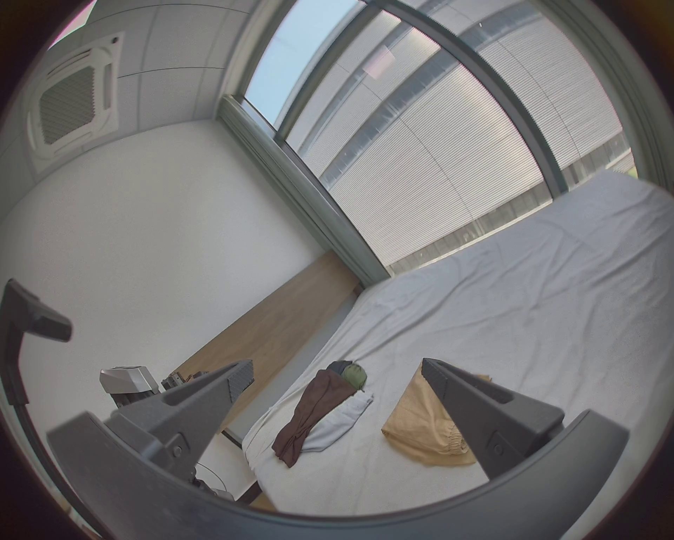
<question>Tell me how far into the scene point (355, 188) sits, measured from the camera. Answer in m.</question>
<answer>About 1.377m</answer>
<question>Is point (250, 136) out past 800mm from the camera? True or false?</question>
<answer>True</answer>
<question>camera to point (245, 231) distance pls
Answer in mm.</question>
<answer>About 1264mm</answer>
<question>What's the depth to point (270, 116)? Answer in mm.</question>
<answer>About 1410mm</answer>
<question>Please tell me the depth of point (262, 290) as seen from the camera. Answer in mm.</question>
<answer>About 1172mm</answer>
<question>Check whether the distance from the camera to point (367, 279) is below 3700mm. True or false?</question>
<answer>True</answer>
